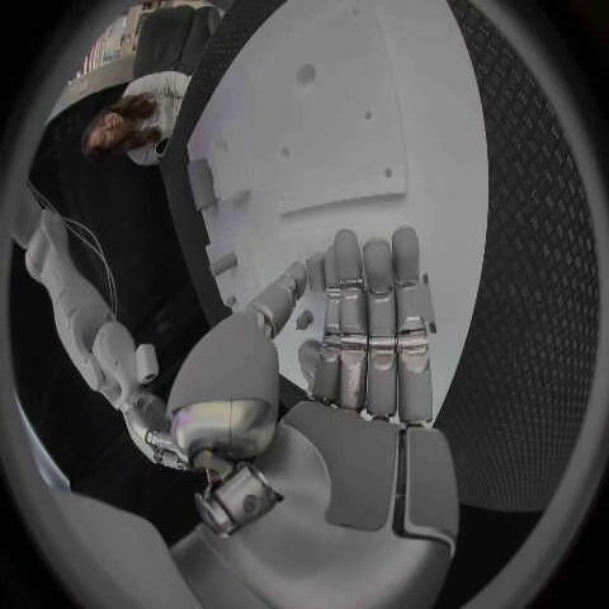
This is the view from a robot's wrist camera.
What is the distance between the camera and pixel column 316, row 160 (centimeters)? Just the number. 10.4
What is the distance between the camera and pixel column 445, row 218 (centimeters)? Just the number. 7.7
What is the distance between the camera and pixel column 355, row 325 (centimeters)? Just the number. 9.1
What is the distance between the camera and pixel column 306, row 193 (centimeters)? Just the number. 12.0
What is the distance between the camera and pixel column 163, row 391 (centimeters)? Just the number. 83.4
